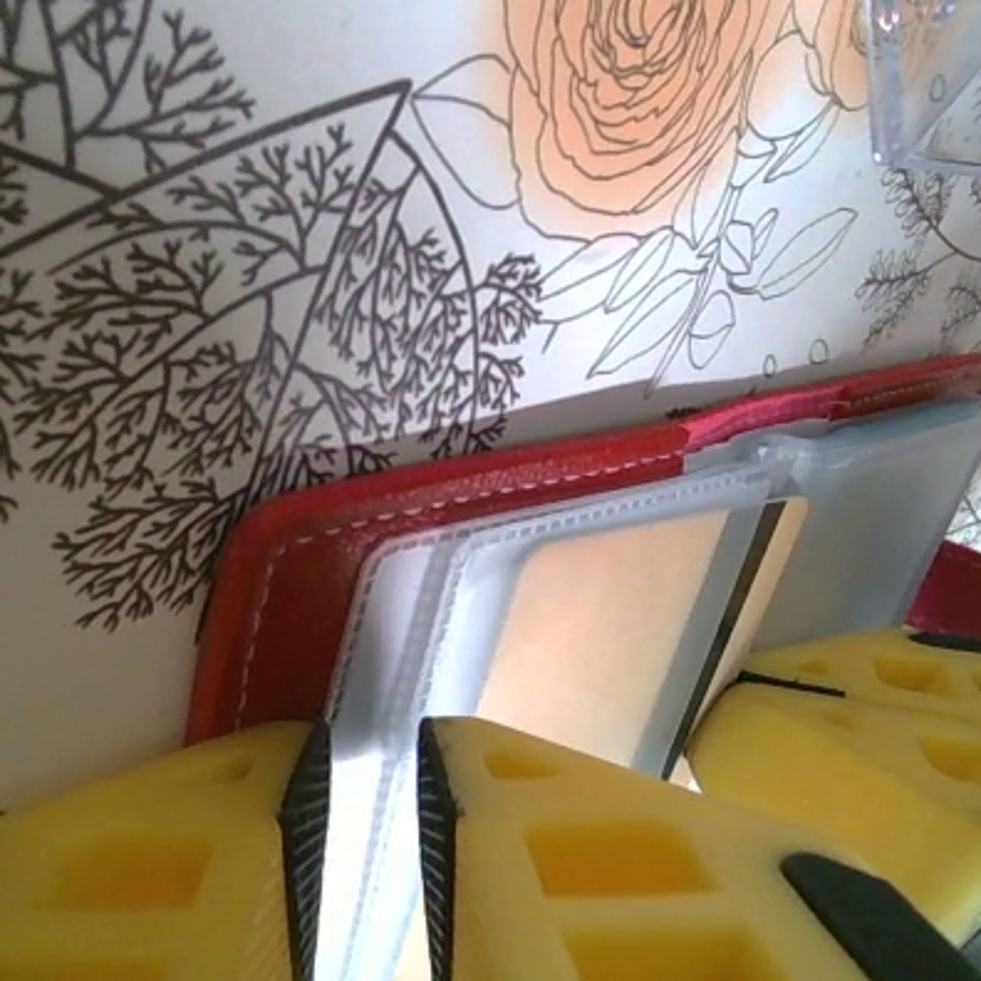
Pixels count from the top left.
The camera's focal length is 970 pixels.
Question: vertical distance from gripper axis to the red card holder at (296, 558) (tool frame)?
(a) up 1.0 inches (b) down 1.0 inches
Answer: a

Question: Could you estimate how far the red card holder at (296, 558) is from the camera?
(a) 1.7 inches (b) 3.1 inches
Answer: b

